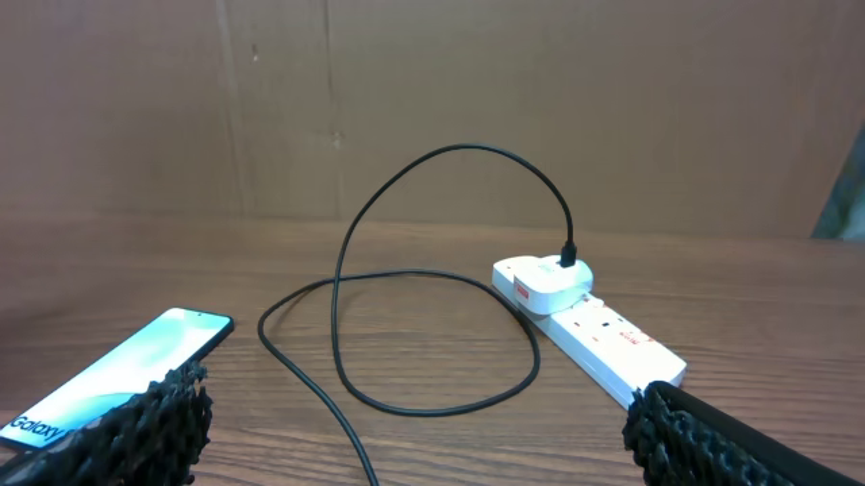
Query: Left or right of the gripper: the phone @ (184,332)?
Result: left
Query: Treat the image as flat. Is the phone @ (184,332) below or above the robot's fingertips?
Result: above
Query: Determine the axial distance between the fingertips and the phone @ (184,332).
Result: 9.8 in
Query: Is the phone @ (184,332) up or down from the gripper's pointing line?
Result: down
